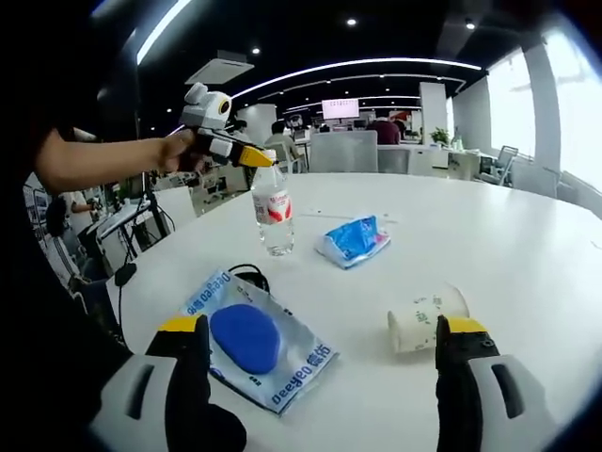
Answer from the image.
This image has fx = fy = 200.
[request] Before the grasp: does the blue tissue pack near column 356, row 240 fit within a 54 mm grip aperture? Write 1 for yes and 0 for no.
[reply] 0
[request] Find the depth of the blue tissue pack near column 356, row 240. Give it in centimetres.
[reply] 39.8
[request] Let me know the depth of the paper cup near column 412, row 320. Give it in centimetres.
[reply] 17.7
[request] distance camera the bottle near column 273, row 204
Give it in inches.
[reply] 11.9
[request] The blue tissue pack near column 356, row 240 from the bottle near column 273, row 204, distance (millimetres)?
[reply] 185
